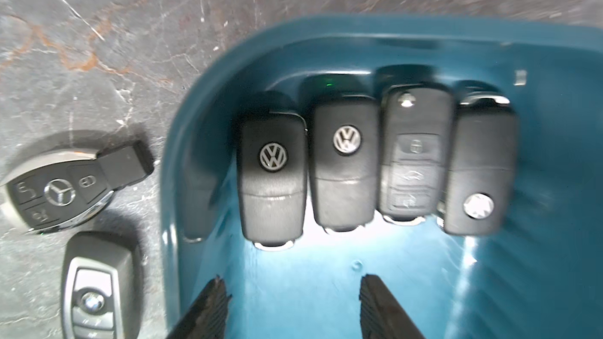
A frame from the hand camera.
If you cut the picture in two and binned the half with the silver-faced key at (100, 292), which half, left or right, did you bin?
Left.
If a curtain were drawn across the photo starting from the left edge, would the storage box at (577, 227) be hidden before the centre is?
No.
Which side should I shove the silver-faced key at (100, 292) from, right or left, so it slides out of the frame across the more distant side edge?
Left.
